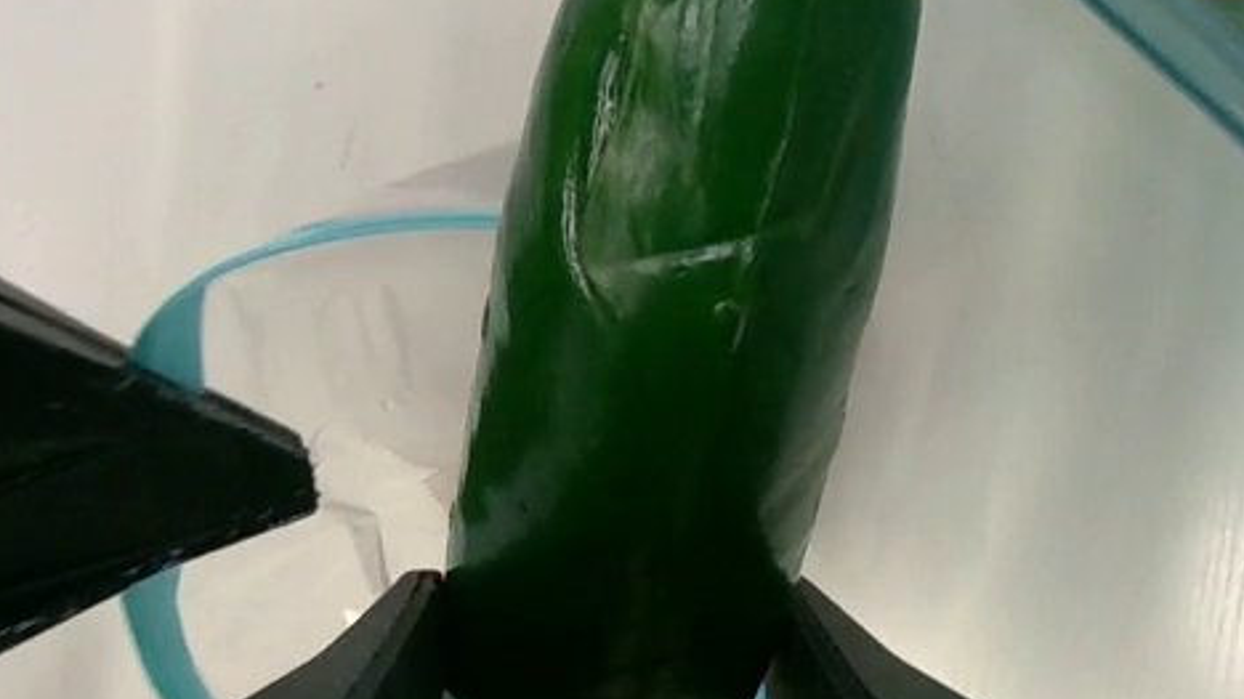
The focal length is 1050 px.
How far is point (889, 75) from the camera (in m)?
0.088
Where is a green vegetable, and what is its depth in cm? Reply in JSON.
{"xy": [700, 195], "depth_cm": 8.7}
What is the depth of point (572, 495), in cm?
10.6
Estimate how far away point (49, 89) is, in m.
0.492
